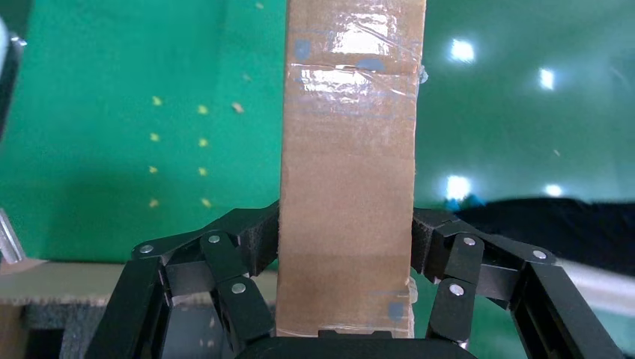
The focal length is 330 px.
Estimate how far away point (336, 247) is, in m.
0.124
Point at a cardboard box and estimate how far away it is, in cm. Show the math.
Position in the image: (353, 37)
Edges: (282, 165), (413, 169)
Size in the image = √((413 − 282)² + (169 − 165)²) = 131 px
Actual size ≈ 4.9 cm
Depth = focal length × actual size ÷ size in the image = 330 × 4.9 ÷ 131 = 12.3 cm
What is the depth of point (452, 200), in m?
0.701
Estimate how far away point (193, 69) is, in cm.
54.8
